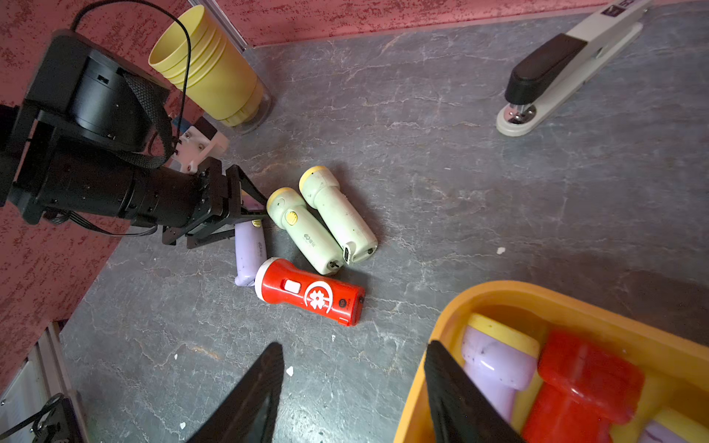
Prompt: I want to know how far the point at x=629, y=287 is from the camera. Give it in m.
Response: Approx. 0.182 m.

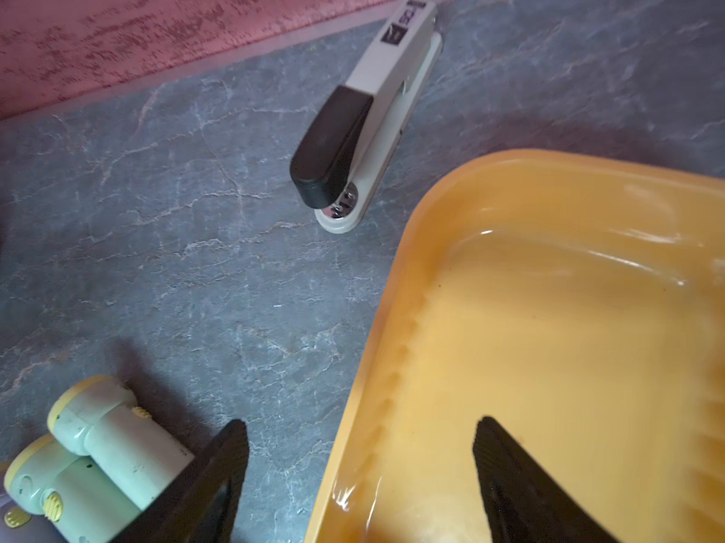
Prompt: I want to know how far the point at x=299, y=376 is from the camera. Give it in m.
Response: Approx. 0.212 m.

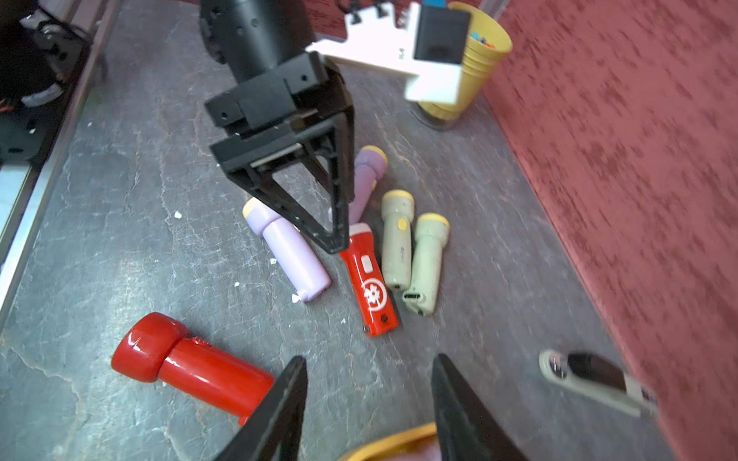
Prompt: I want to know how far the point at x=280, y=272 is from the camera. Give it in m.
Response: Approx. 0.306 m.

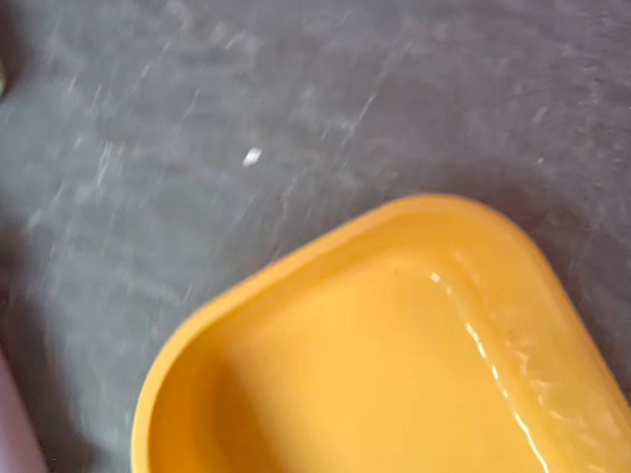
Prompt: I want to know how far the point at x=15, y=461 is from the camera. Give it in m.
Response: Approx. 0.204 m.

